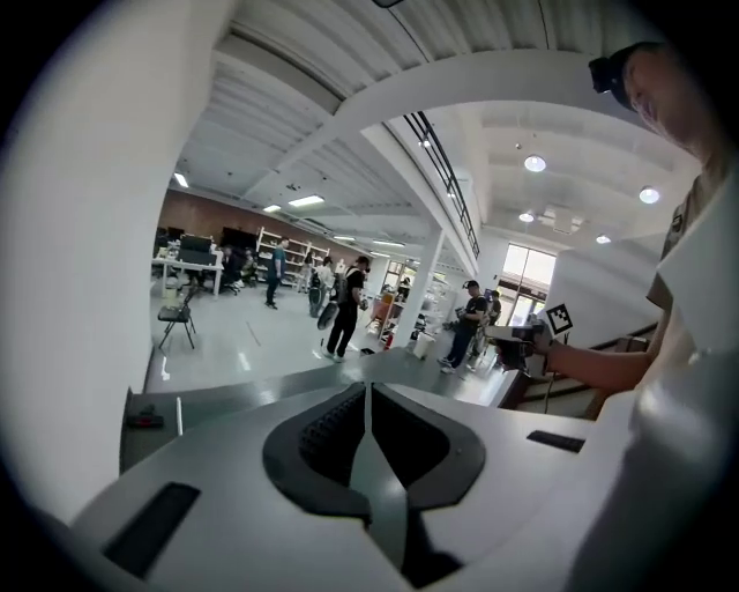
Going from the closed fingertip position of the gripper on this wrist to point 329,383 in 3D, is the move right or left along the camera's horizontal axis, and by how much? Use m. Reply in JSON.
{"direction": "left", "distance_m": 0.410}

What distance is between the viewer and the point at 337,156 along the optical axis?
6.668ft

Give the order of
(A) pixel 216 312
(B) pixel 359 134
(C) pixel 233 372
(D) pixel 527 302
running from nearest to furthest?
1. (B) pixel 359 134
2. (C) pixel 233 372
3. (A) pixel 216 312
4. (D) pixel 527 302

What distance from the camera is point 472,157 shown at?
358.5 cm

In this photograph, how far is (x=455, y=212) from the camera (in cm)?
301.1

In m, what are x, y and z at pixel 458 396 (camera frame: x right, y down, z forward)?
(1.201, 1.323, 2.013)

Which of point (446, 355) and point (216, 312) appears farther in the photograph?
point (446, 355)

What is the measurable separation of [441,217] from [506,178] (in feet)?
14.182

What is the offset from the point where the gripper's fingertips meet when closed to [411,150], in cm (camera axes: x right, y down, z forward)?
(47.0, -170.4, 149.6)

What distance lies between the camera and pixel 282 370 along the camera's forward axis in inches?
80.24

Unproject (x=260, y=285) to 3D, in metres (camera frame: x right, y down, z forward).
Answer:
(-3.968, -0.447, 5.789)

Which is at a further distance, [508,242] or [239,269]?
[508,242]

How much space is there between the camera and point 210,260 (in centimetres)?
284.3

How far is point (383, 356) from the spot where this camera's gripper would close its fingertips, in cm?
270.5

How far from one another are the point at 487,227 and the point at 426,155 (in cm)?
639.4

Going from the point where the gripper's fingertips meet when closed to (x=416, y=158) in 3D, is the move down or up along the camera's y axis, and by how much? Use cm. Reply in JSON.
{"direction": "up", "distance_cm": 169.4}

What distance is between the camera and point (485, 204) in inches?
219.19

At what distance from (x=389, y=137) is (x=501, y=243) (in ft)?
24.102

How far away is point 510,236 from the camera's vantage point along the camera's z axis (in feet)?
19.595

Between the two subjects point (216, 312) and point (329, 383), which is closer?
point (329, 383)

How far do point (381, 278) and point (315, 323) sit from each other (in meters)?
3.146

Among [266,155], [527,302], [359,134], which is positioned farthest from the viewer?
[527,302]

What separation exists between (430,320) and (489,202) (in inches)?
224.53

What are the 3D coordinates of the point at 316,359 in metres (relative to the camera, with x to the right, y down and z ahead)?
(-0.812, 0.963, 2.582)

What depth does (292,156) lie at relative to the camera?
1887mm

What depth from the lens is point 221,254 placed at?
9.926 ft

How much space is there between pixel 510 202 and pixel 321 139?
739.2 cm
